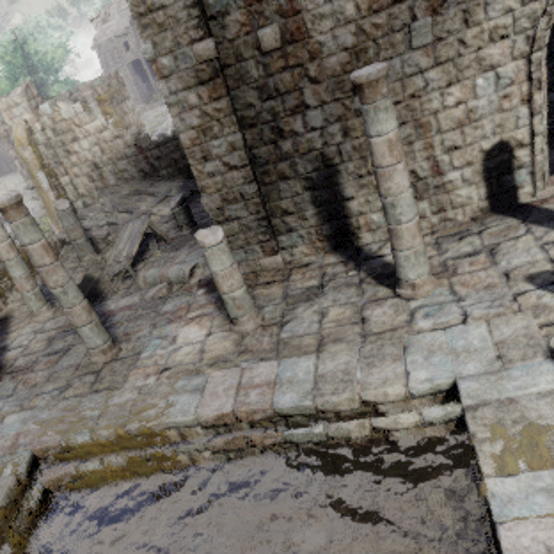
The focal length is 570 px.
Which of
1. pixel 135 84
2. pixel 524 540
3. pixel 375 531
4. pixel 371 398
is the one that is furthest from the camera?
pixel 135 84

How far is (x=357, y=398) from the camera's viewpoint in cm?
839

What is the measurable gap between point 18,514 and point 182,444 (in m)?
3.09

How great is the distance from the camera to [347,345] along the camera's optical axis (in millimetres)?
10156

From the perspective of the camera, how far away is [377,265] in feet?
41.6

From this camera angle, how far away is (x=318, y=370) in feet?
30.1

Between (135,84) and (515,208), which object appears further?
(135,84)

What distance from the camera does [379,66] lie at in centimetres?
937

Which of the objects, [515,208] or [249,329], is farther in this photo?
[515,208]

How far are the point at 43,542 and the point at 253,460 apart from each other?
146 inches

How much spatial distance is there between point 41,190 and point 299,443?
1865cm

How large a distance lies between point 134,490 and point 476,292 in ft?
22.6

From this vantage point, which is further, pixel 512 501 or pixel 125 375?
pixel 125 375

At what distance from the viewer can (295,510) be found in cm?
741

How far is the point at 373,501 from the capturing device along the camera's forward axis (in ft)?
23.5

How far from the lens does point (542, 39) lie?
1179cm

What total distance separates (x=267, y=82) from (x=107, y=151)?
13.0 meters

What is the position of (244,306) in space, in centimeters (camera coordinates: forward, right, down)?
(1156, -69, 66)

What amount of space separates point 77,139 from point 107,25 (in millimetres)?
52536

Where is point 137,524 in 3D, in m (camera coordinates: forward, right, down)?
(8.06, -2.14, 3.80)

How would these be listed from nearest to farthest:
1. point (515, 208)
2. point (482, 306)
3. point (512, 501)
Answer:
1. point (512, 501)
2. point (482, 306)
3. point (515, 208)

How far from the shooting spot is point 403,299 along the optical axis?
11.0 m

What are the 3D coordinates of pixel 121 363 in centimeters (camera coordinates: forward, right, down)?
(1227, -346, 195)
